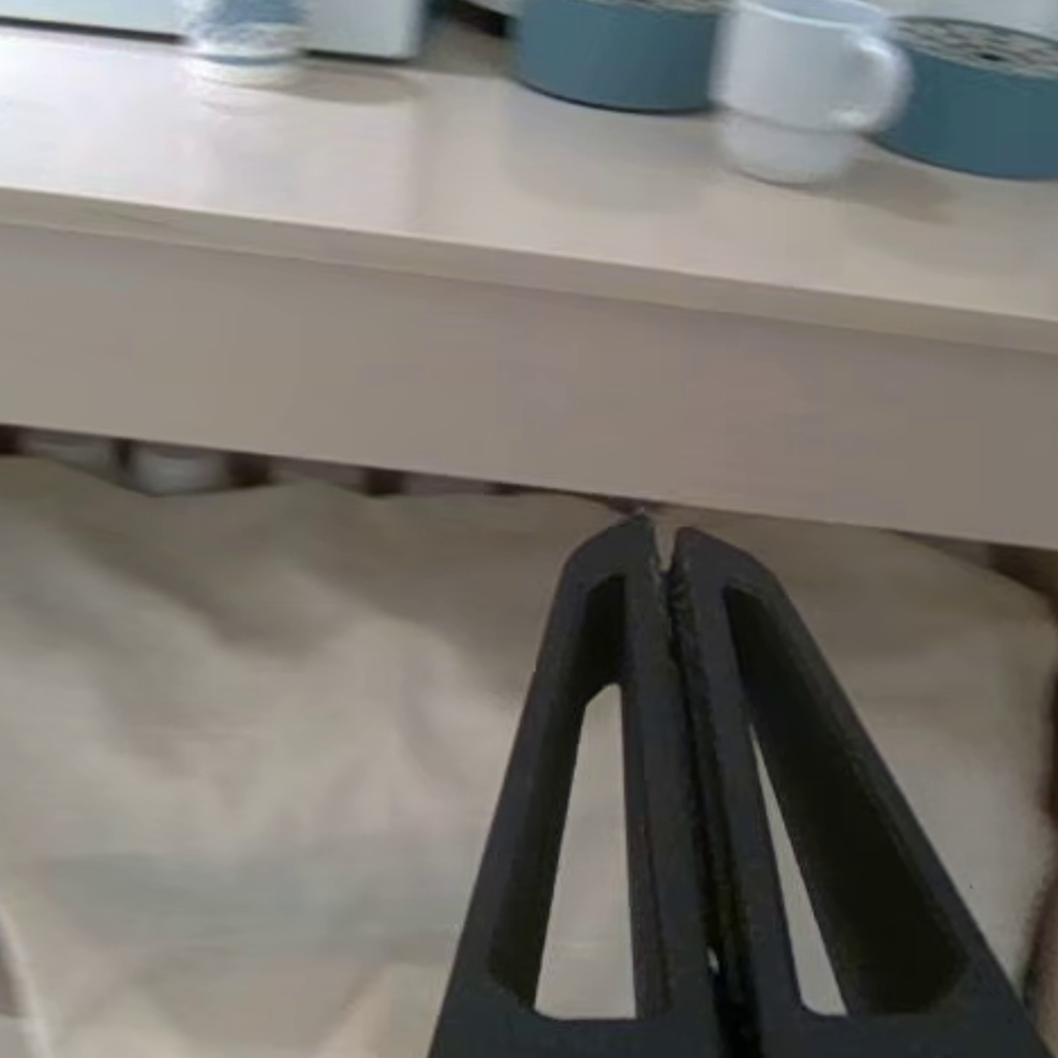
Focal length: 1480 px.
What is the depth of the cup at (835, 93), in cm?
66.7
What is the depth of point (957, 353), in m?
0.59
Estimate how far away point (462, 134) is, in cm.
69.8
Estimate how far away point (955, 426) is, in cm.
60.6
